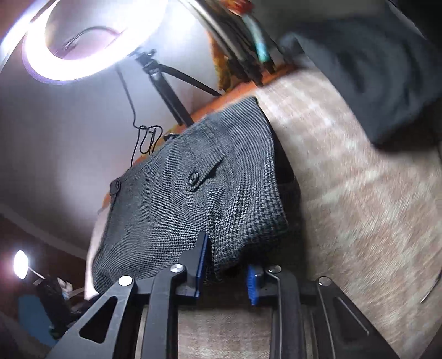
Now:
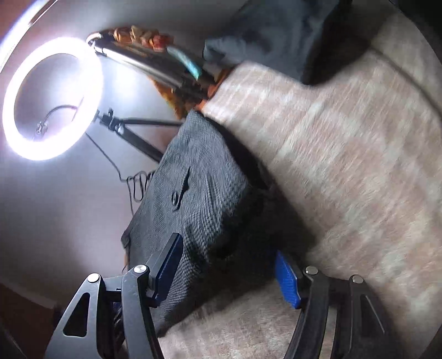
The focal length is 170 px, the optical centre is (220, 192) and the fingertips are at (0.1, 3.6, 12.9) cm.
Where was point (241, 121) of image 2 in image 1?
[294, 133]
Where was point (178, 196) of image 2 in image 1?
[198, 178]
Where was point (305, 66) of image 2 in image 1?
[387, 130]
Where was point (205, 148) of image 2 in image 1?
[250, 146]
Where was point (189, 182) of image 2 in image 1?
[218, 172]
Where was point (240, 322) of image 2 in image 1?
[222, 328]
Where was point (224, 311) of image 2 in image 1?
[209, 312]
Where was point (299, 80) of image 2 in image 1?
[369, 134]
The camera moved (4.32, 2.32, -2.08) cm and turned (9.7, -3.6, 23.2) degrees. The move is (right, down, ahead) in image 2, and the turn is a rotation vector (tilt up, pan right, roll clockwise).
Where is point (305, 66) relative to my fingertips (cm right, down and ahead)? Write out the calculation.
In image 1: (387, 130)
Lens distortion: too large to triangulate
Depth ≈ 11.3 cm
Right of the camera ≈ 8.0 cm
Down from the camera ≈ -11.9 cm
Offset = (right, down, depth) - fingertips = (8.0, -11.9, 11.3) - (0.1, 3.6, 12.9) = (7.9, -15.5, -1.6) cm
Is that point where the fingertips would close? no
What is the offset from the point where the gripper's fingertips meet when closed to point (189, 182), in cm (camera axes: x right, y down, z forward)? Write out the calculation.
In image 1: (218, 172)
Lens distortion: small
Without the rotation = (218, 172) rotated by (-9.7, 3.6, -23.2) degrees = (226, 200)
Disparity in x = 226 - 189 = 37 px
Pixels from centre = 226 - 220 = 6 px
Depth = (focal length × move right - pixels from centre × move ahead) / disparity = (170 × 4.32 - 6 × (-2.08)) / 37 = (734.4 - (-12.48)) / 37 = 746.88 / 37 = 20.2 cm
Right of the camera = (x - centre x) × depth / focal length = (189 - 220) × 20.2 / 170 = -3.7 cm
Down from the camera = (y - centre y) × depth / focal length = (182 - 192) × 20.2 / 170 = -1.2 cm
Offset = (right, down, depth) - fingertips = (-3.7, -1.2, 20.2) - (0.1, 3.6, 12.9) = (-3.8, -4.8, 7.3) cm
Is that point where the fingertips would close? no
